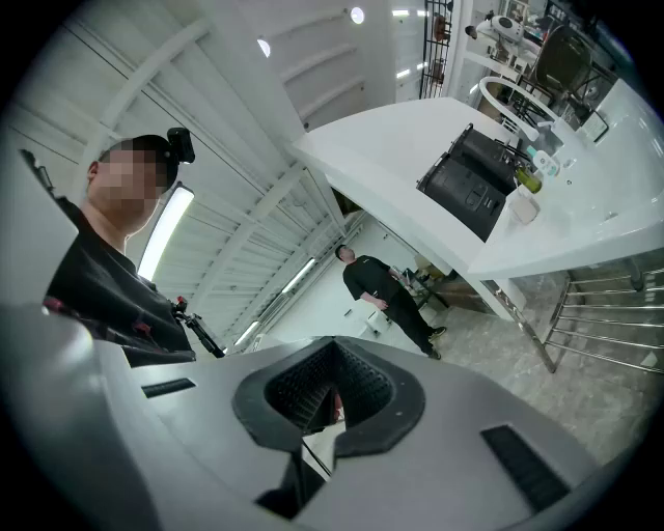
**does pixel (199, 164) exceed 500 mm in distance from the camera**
yes

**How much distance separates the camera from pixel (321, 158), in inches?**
52.5 in

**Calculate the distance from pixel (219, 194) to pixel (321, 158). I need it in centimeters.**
124.8 cm

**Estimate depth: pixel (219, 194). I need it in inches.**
59.7 in

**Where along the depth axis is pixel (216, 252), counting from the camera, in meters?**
2.008 m

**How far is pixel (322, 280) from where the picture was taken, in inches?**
175.7 in

